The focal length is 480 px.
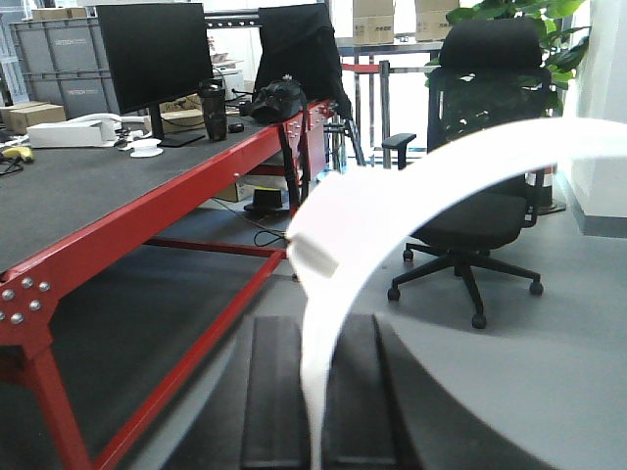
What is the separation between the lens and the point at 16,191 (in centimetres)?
134.8

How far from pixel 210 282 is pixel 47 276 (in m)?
1.312

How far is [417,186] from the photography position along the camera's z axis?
8.7 centimetres

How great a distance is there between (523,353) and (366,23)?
2.031 metres

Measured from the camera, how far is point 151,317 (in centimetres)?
202.1

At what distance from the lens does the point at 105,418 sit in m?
1.545

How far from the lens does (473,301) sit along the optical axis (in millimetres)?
1805

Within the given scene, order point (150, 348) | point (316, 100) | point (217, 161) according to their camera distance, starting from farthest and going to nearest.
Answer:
1. point (316, 100)
2. point (150, 348)
3. point (217, 161)

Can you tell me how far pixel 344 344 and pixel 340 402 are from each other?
1.4 centimetres

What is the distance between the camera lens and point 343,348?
0.092 metres

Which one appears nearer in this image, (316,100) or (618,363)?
(618,363)

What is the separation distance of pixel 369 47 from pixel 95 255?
2.284 meters

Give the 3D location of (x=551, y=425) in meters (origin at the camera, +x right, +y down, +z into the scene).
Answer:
(0.667, 0.576, 1.362)

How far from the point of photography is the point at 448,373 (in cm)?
158.1

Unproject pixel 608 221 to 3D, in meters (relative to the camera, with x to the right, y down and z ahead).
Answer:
(1.381, 0.011, 2.270)

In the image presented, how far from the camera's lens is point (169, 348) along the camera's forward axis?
182.7 cm

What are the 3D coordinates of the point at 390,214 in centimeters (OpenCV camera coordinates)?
(1.4, -0.1, 8.6)

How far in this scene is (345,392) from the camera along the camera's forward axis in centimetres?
8.2

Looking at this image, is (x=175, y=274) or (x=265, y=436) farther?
(x=175, y=274)

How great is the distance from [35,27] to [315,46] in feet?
3.795

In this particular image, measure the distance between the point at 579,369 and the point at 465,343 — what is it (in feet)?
1.144

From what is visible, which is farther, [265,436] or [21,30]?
[21,30]

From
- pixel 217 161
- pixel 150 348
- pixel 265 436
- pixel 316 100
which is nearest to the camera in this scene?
pixel 265 436
